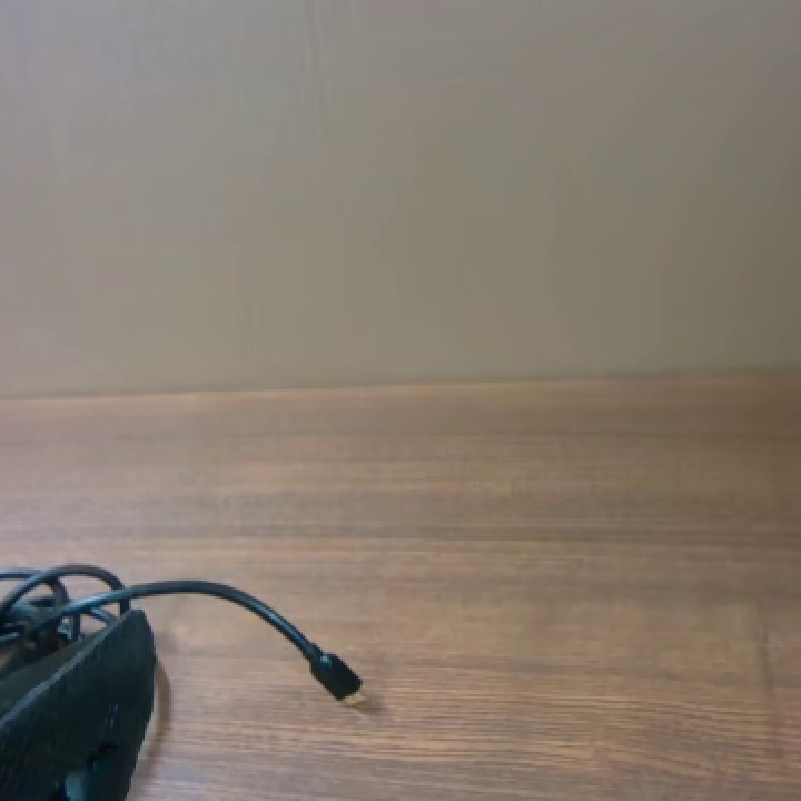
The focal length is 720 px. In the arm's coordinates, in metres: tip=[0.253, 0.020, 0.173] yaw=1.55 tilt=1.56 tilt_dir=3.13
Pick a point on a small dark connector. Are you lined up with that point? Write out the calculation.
Small dark connector: pixel (330, 670)
Going straight down, the gripper lands: below the image
Error right in the image ≈ -0.094 m
Error up in the image ≈ 0.166 m
Image right, in the arm's axes = (cos(yaw), sin(yaw)) = (cos(1.55), sin(1.55)) = (0.021, 1.000)
Image up, in the arm's axes = (-sin(yaw), cos(yaw)) = (-1.000, 0.021)
Move = error right × image right + error up × image up = -0.094 × (0.021, 1.000) + 0.166 × (-1.000, 0.021) = (-0.168, -0.091) m
Target = tip + move = (0.253, 0.020) + (-0.168, -0.091) = (0.085, -0.071) m
Length of the move = √((-0.168)² + (-0.091)²) = 0.191 m
Lined up (within 0.02 m)? 0.191 ≥ 0.02, so no
